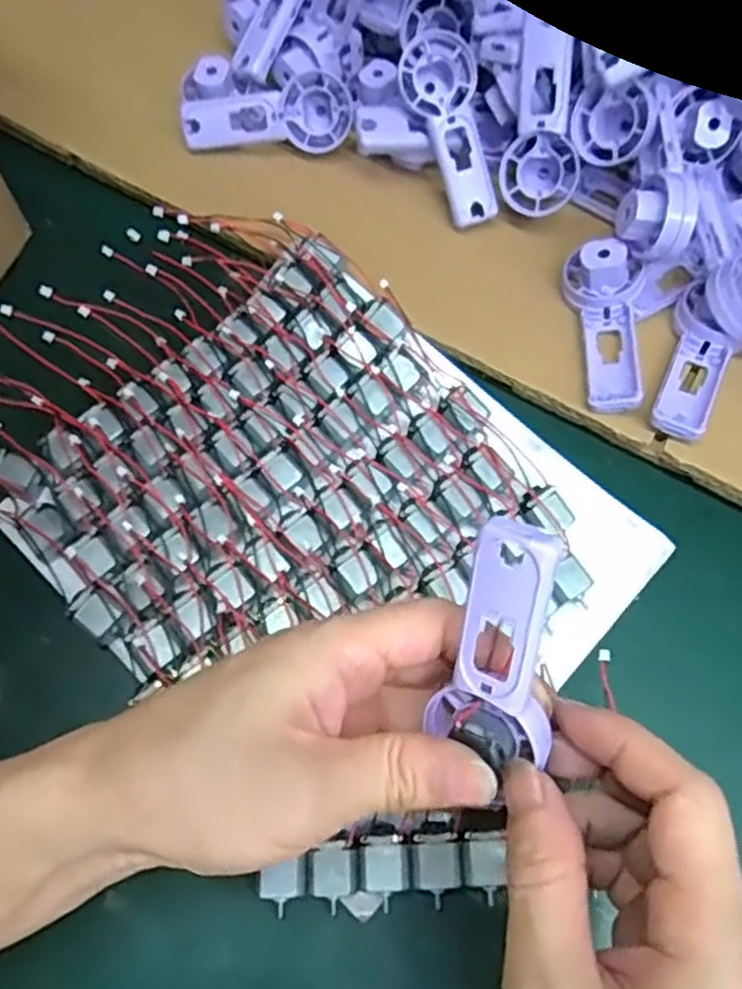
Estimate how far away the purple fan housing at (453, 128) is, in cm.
39.0
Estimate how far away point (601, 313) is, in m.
0.346
